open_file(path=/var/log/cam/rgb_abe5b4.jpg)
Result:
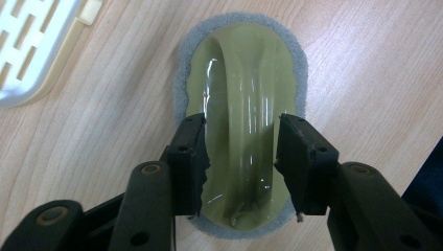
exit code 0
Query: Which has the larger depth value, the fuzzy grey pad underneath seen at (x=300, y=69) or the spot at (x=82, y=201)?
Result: the spot at (x=82, y=201)
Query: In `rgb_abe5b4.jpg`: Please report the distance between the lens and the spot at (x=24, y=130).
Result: 0.152 m
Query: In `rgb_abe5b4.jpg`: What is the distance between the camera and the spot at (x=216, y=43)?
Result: 0.097 m
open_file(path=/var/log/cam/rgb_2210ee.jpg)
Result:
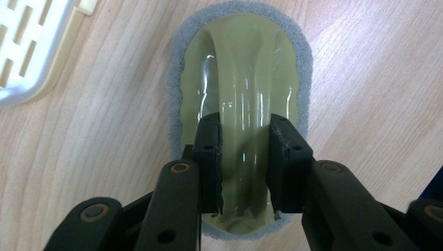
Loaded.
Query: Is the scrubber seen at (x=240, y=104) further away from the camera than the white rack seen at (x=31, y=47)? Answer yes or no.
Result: no
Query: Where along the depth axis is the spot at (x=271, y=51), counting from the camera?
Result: 0.095 m
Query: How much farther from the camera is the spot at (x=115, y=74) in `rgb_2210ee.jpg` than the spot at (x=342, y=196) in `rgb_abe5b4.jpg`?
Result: 0.077 m
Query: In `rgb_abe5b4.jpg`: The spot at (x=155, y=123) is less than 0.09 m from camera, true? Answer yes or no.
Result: no
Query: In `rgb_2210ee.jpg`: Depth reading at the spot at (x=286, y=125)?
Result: 0.092 m
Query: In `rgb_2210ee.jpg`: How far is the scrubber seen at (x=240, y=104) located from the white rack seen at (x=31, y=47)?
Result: 0.128 m
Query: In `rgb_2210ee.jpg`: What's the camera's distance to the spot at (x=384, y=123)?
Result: 0.148 m
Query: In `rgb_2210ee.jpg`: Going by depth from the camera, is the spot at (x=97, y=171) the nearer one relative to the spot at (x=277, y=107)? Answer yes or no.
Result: no
